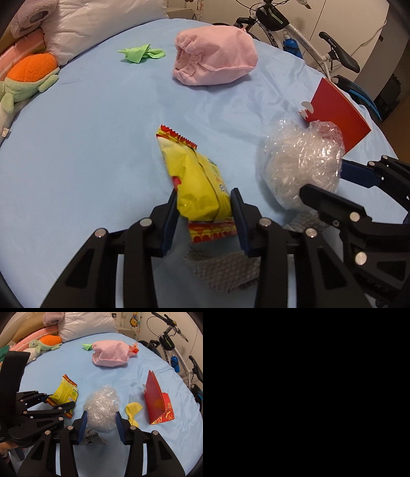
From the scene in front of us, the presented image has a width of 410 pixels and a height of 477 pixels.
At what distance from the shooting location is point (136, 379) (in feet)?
0.710

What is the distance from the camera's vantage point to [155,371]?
0.242m

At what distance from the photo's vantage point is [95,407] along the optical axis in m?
0.127

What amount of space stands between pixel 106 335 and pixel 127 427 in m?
0.621

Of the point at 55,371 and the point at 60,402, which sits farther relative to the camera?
the point at 55,371

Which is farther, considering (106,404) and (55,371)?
(55,371)

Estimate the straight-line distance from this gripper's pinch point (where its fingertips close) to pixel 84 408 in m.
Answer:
0.035

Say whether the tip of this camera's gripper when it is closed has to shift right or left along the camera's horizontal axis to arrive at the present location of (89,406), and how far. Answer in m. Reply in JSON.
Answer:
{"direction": "left", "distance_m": 0.021}

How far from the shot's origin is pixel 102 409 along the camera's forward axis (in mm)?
124

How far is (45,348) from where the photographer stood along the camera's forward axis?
0.346 meters

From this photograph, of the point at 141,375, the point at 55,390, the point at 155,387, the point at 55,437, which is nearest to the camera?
the point at 55,437

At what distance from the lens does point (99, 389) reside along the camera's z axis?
0.496 ft

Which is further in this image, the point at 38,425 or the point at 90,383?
the point at 90,383

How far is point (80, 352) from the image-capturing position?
31.6cm

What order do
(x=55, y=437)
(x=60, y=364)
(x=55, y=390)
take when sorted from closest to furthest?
(x=55, y=437)
(x=55, y=390)
(x=60, y=364)

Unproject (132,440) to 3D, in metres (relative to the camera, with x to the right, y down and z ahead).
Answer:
(0.031, 0.048, 0.064)

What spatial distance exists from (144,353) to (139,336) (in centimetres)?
100.2

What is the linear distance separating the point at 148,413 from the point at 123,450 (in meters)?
0.102

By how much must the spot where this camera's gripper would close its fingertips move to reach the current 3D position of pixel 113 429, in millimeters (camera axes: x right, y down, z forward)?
(23, 36, 15)

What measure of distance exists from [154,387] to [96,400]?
0.354 ft

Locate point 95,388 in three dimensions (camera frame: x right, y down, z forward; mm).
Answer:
(-15, -14, 202)

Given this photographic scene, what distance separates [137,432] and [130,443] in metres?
0.013

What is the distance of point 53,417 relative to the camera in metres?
0.090

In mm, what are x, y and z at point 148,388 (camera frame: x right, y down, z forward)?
(105, -12, 151)

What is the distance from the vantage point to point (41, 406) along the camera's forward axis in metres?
0.172

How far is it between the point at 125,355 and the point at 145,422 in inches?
7.55

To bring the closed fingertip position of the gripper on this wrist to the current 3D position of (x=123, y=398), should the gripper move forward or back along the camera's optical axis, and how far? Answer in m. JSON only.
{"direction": "forward", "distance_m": 0.053}
